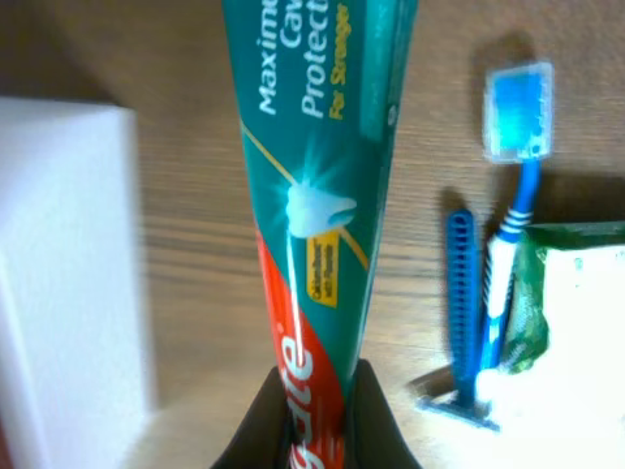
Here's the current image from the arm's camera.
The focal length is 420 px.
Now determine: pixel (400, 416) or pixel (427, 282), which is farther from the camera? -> pixel (400, 416)
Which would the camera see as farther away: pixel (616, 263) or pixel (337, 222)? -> pixel (616, 263)
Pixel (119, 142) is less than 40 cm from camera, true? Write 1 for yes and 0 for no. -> 1
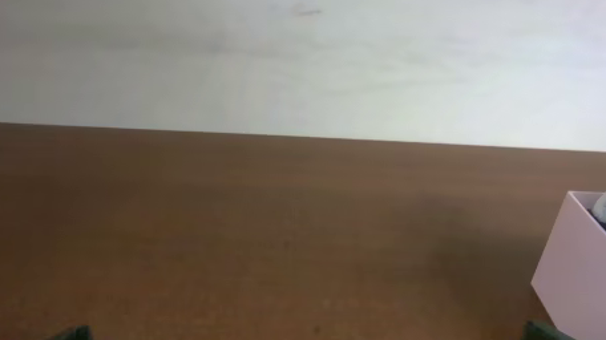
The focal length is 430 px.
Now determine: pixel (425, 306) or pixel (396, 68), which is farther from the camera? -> pixel (396, 68)
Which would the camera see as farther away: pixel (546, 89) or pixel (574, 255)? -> pixel (546, 89)
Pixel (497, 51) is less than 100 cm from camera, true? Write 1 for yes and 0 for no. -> 1
